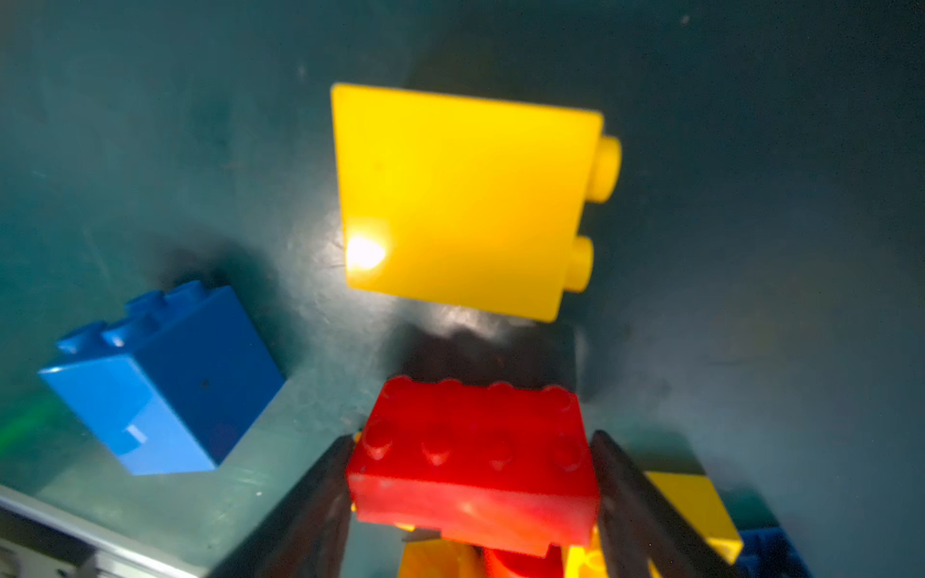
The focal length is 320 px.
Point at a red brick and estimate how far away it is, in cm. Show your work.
Position in the image: (473, 480)
Edge pixels: (361, 436), (595, 482)
Apparent size = sqrt((595 - 361)**2 + (482 - 436)**2) = 238 px
Real size ~ 6.0 cm
Distance from the camera = focal length * real size / apparent size = 320 * 6.0 / 238 = 8.1 cm
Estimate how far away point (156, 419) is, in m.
0.083
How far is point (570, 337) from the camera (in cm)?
9.7
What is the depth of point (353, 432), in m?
0.125
